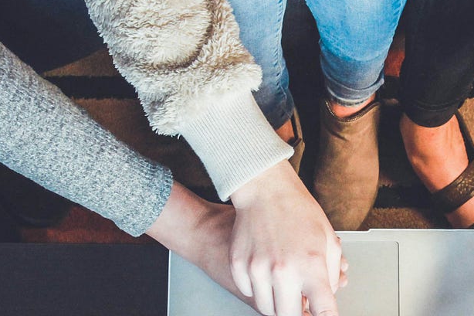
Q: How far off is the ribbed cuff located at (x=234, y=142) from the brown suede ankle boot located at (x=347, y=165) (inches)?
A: 14.2 inches.
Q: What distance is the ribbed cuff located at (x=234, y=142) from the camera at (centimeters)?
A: 61.7 centimeters.
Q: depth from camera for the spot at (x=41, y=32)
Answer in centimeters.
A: 79.6 centimeters.
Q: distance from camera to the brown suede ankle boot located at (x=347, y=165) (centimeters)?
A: 96.3 centimeters.
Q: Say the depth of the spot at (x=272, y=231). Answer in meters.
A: 0.607 meters.
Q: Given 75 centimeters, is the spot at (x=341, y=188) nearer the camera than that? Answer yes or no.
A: No.
